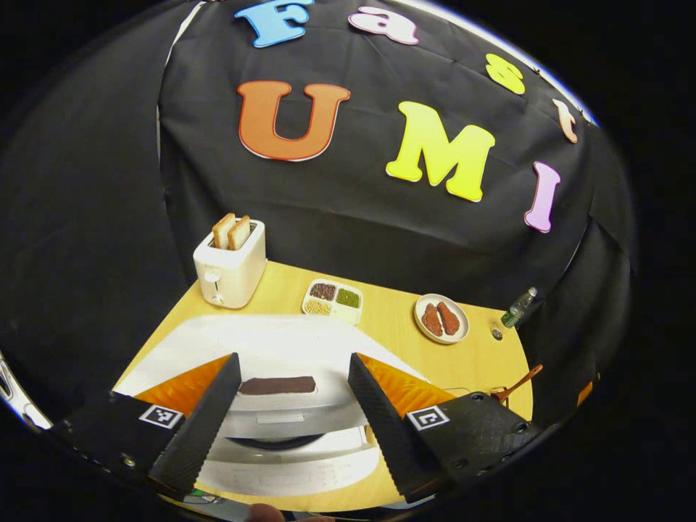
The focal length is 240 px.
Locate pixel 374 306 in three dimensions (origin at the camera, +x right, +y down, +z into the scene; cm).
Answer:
(8.2, 15.2, 67.6)

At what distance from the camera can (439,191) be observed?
69.8cm

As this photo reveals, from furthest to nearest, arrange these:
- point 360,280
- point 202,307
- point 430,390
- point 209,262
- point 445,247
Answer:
point 360,280
point 445,247
point 202,307
point 209,262
point 430,390

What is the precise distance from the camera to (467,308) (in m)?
0.773

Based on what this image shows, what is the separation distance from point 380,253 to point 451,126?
0.565 m

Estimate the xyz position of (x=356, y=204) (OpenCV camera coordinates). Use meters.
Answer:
(0.031, -0.204, 0.716)

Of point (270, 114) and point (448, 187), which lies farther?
point (448, 187)

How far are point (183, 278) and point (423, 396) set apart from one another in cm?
101.4

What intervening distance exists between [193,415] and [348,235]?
73.3 centimetres

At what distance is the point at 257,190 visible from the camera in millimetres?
663

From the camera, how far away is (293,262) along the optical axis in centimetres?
81.5

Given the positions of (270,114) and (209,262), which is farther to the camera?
(270,114)

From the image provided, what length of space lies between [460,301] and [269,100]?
3.743ft

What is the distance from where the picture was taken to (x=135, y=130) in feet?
1.141

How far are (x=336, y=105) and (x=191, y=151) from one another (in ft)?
1.600

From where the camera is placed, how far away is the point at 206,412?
71 mm

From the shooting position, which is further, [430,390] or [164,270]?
[164,270]

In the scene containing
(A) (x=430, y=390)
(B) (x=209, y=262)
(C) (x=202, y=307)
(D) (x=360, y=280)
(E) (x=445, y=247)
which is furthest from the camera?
(D) (x=360, y=280)

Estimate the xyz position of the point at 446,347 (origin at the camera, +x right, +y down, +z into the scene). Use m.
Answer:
(0.296, 0.277, 0.587)

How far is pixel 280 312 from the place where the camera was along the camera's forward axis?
572mm

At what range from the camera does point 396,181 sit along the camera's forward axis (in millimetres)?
683

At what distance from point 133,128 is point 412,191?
3.002 ft

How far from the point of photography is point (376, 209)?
0.732 meters
